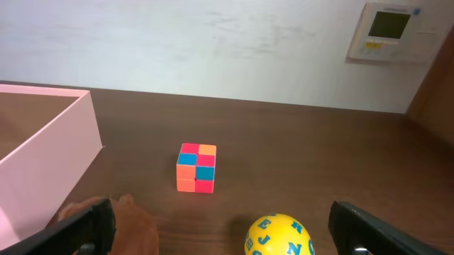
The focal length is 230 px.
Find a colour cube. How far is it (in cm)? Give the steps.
Position in the image: (196, 163)
Edge pixels: (194, 191), (197, 144)
Apparent size = √((197 - 194)² + (191 - 144)²) = 47 px
Real size ≈ 6.7 cm
Depth = focal length × real size / apparent size = 230 × 6.7 / 47 = 32.8 cm
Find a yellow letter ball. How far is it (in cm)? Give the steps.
Position in the image: (278, 236)
Edge pixels: (247, 234), (308, 234)
Apparent size = 308 - 247 = 61 px
Real size ≈ 5.7 cm
Depth = focal length × real size / apparent size = 230 × 5.7 / 61 = 21.5 cm
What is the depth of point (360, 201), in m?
0.345
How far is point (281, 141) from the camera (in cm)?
46.9
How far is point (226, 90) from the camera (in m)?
0.619
